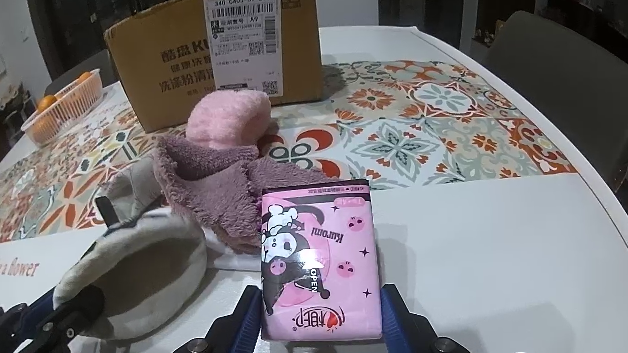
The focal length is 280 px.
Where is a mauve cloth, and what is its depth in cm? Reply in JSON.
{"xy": [210, 186], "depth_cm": 14.6}
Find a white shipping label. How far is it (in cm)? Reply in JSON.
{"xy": [243, 15], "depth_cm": 20.5}
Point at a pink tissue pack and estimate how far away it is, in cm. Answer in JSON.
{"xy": [319, 249], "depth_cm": 11.8}
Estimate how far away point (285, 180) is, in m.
0.160
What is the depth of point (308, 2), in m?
0.201
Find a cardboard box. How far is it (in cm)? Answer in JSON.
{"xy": [167, 64], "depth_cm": 23.2}
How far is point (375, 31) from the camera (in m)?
0.536
